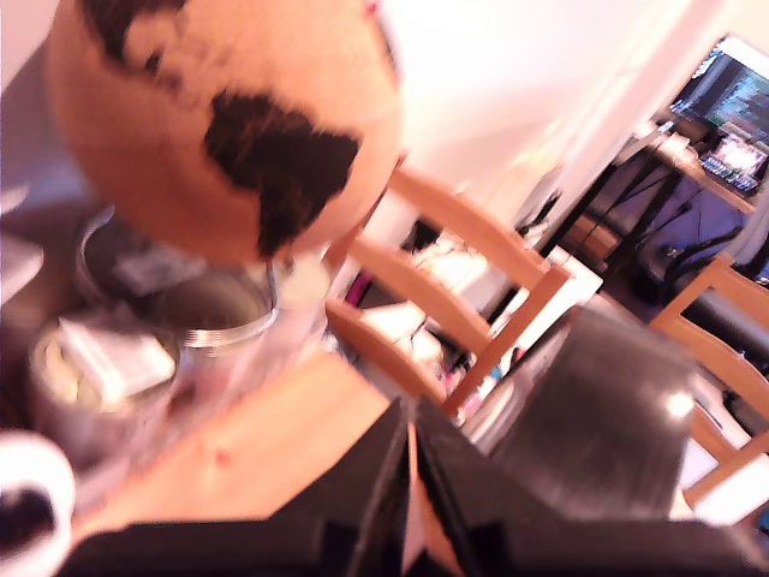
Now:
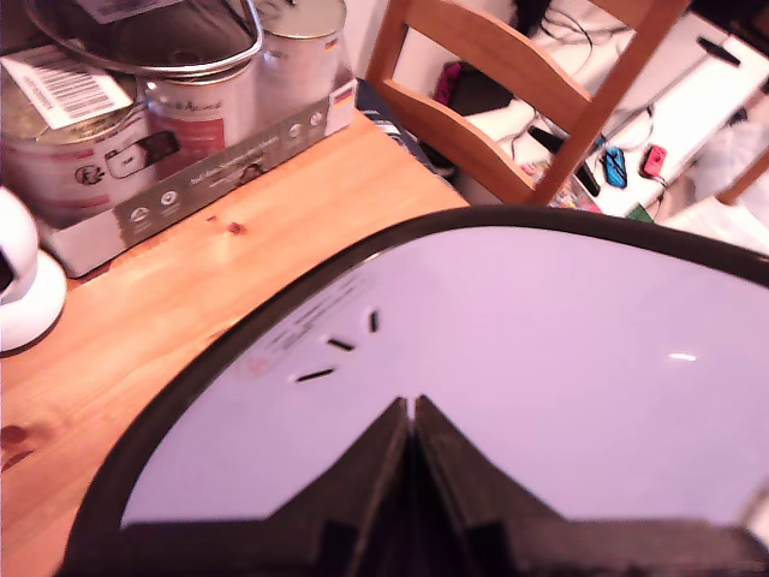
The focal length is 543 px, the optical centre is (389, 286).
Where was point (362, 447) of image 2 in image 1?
on the gripper
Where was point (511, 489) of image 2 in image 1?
on the gripper
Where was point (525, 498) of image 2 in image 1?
on the gripper
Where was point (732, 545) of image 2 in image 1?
on the gripper
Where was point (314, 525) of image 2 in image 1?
on the gripper
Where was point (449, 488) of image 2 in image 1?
on the gripper
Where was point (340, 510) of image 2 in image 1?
on the gripper
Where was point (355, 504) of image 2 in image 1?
on the gripper
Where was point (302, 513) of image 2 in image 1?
on the gripper
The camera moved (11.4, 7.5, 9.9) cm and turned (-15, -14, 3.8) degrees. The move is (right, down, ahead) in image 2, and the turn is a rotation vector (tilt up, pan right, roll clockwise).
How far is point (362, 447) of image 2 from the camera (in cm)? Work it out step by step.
Match in image 1: it moves with the camera, so can't triangulate
Estimated depth ≈ 10.3 cm
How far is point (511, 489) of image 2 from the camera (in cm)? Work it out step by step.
Match in image 1: it moves with the camera, so can't triangulate
Estimated depth ≈ 8.6 cm
